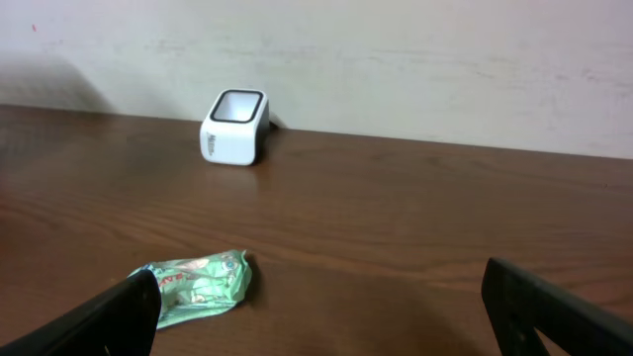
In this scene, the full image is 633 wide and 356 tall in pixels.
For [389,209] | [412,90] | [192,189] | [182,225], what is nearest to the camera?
[182,225]

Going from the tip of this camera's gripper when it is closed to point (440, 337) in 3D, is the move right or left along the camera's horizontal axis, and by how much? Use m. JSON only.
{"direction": "right", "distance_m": 0.105}

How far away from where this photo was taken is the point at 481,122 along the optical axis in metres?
0.57

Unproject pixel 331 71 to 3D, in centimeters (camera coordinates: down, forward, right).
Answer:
(-18.7, 57.2, 3.2)

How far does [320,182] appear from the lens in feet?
1.54

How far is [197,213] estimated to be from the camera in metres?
0.40

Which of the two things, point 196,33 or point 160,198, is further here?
point 196,33

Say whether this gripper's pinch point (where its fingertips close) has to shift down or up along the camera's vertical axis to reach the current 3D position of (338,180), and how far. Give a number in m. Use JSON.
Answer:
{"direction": "up", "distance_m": 0.029}

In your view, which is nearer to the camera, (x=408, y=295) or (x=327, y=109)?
(x=408, y=295)

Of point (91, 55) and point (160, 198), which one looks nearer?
point (160, 198)

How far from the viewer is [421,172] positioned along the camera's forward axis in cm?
49.8

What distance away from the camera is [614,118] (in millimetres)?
528

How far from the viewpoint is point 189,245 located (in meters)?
0.35

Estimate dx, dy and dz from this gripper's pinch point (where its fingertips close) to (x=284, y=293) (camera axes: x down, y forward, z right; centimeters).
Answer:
(7.4, 20.4, -2.7)

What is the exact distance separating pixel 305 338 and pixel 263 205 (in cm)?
19.3

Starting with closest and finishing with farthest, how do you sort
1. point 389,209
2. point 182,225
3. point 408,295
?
1. point 408,295
2. point 182,225
3. point 389,209

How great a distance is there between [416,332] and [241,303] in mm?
153

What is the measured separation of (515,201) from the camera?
43.5cm

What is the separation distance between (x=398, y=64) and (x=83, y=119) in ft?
2.10

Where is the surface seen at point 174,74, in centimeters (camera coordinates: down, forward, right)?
(-20.1, 62.8, -27.3)

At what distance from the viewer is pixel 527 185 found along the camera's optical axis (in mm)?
472

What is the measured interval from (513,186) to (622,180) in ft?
0.60

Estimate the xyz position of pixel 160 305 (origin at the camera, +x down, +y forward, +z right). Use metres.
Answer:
(0.039, 0.097, -0.047)

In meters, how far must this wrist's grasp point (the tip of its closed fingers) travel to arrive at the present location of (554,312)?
0.06

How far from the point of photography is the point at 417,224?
15.25 inches

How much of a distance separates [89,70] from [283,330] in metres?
0.68

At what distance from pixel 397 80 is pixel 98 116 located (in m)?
0.62
